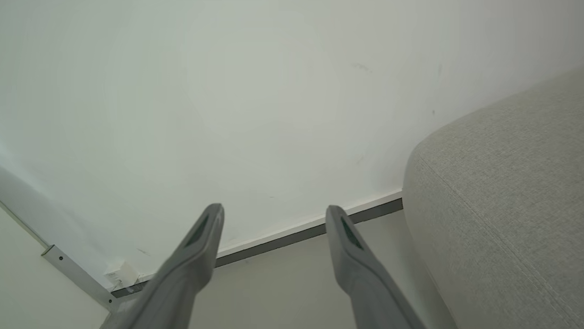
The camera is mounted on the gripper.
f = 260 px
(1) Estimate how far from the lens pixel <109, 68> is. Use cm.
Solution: The camera is 63.4 centimeters from pixel <109, 68>.
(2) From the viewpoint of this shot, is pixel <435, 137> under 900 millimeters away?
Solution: yes
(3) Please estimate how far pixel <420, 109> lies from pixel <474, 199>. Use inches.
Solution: About 16.5 inches apart.
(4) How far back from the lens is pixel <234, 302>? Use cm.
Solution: Approximately 74.7 centimeters.
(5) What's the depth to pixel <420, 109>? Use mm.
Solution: About 673 millimeters from the camera.
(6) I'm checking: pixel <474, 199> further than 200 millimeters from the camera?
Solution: yes
